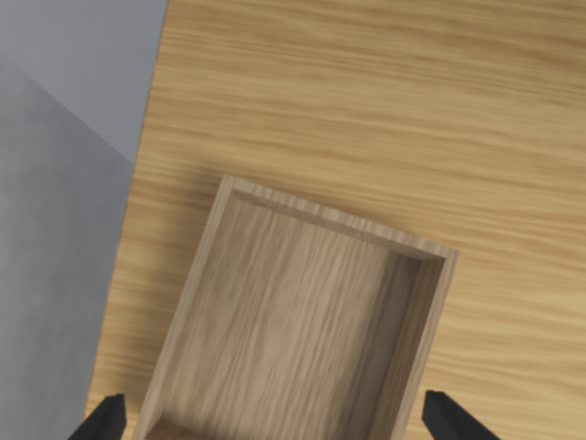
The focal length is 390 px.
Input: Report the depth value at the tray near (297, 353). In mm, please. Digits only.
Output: 181
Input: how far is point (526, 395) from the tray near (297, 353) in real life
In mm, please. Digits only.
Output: 108
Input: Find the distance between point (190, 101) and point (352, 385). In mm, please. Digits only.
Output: 160
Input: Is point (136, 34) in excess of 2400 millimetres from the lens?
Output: nope
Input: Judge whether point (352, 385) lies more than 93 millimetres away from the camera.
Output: yep
